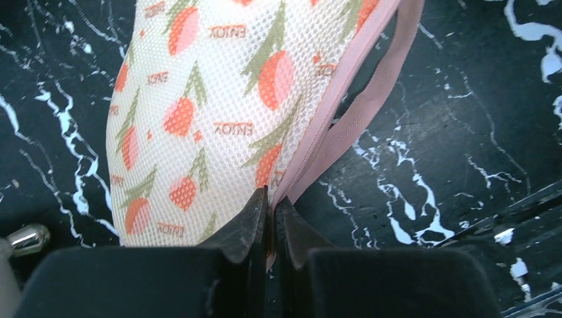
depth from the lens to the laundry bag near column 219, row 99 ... 6.3 inches
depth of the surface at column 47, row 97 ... 9.3 inches
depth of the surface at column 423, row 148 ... 8.4 inches
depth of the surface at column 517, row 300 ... 8.9 inches
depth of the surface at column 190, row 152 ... 6.5 inches
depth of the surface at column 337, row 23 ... 5.5 inches
